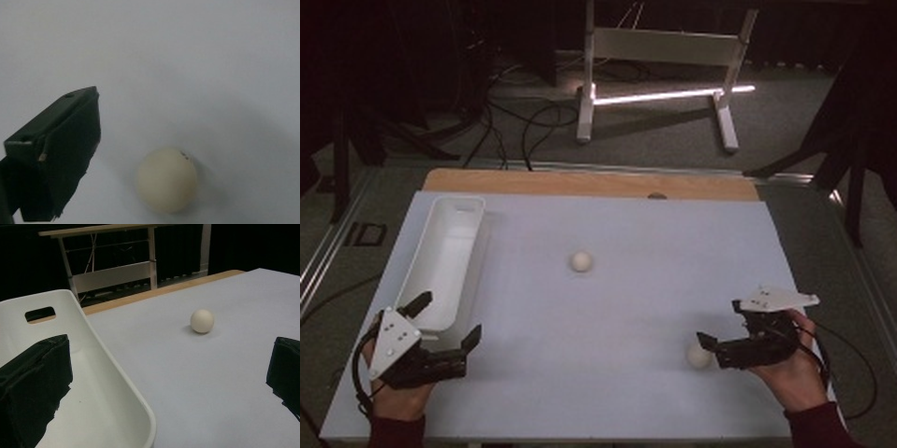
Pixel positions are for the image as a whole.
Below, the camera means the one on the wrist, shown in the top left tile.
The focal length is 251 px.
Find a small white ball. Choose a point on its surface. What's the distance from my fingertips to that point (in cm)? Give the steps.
Where the fingertips would meet: at (200, 100), depth ≈ 11.2 cm
Small white ball: at (165, 178), depth ≈ 15.0 cm
Ahead = object depth - fingertip depth = 15.0 - 11.2 = 3.8 cm
Right of the fingertips ≈ -1.8 cm
Down from the fingertips ≈ 4.9 cm
Distance = √(ahead² + right² + down²) = √(3.8² + (-1.8)² + 4.9²) = 6.5 cm
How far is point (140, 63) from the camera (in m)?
0.23
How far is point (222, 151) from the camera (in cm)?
19.2
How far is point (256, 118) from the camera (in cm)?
20.4
